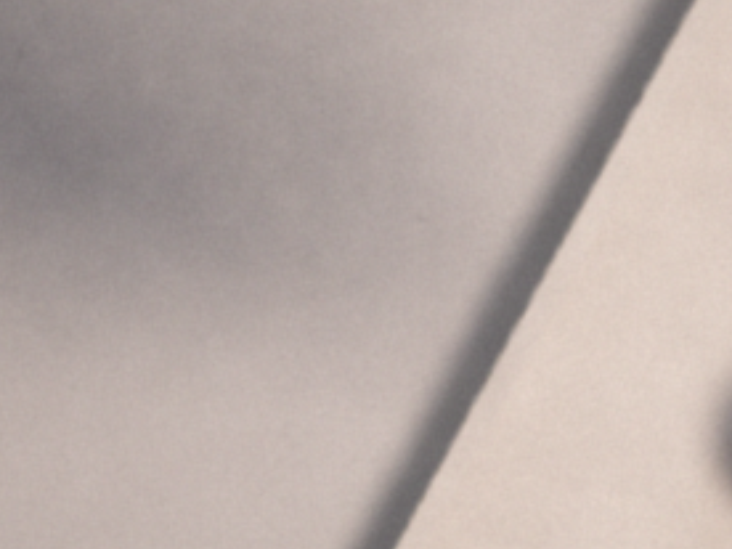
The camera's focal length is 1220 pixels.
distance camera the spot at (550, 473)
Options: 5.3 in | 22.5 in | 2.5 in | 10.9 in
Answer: 10.9 in
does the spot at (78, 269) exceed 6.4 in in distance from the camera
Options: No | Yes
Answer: Yes
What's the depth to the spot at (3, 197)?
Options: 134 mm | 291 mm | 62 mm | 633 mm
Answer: 291 mm
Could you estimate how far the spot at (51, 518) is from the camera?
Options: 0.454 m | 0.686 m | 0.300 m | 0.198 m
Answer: 0.300 m
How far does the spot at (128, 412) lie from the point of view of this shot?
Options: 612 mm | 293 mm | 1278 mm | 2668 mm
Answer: 293 mm
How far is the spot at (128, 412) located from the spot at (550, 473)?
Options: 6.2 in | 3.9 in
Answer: 3.9 in
